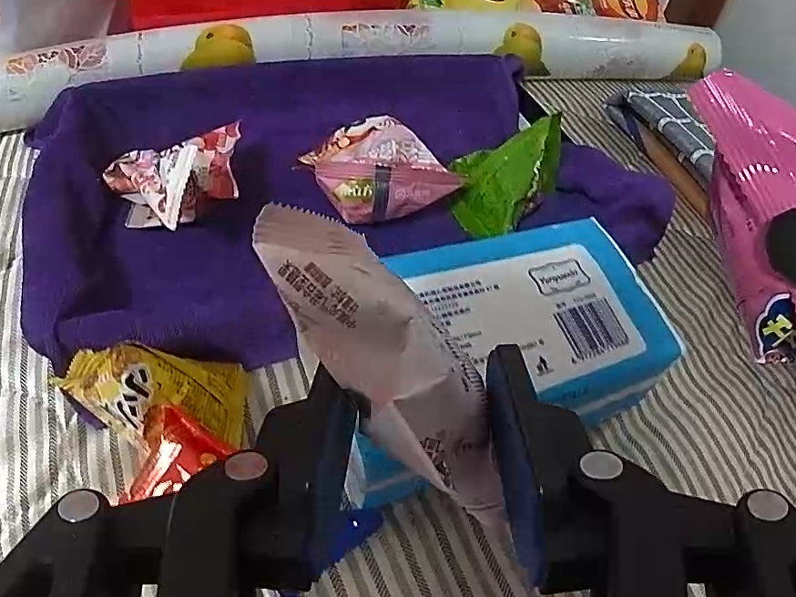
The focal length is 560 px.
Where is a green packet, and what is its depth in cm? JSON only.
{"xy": [508, 179], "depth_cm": 32.1}
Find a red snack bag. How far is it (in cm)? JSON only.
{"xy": [179, 446], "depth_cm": 17.1}
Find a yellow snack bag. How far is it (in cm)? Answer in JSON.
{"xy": [123, 380], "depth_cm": 17.1}
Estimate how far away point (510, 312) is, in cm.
22.6
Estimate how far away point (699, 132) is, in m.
0.427
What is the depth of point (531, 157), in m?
0.320
